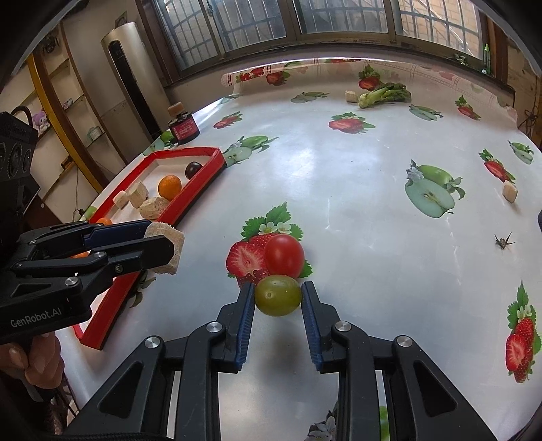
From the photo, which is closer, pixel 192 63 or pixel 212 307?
pixel 212 307

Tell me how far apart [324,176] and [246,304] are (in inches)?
6.70

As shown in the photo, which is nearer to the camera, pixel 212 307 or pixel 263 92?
pixel 212 307

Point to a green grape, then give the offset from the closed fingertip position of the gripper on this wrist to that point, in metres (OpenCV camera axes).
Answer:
[278, 295], offset (0.000, -0.002, -0.015)

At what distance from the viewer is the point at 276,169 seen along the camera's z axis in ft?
0.806

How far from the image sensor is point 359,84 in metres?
0.397

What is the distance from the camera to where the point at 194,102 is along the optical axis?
1.581 m

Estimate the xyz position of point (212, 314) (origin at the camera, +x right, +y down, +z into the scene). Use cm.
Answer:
(-5.1, 6.4, 15.2)

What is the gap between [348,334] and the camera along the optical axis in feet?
0.235

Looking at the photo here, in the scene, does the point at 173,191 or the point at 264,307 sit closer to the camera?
the point at 264,307

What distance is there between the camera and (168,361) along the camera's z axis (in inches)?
2.42

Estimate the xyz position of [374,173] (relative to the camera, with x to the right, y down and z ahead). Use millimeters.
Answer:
(109, -67, 207)

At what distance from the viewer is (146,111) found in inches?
53.80

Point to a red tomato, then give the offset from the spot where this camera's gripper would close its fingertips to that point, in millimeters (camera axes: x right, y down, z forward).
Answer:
[284, 256], offset (4, -21, 12)

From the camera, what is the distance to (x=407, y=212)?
0.167 meters

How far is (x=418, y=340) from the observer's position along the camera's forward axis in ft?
0.341

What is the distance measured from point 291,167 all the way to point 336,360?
0.710 feet

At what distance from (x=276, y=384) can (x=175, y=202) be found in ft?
0.659

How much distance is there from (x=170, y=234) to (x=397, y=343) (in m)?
0.145
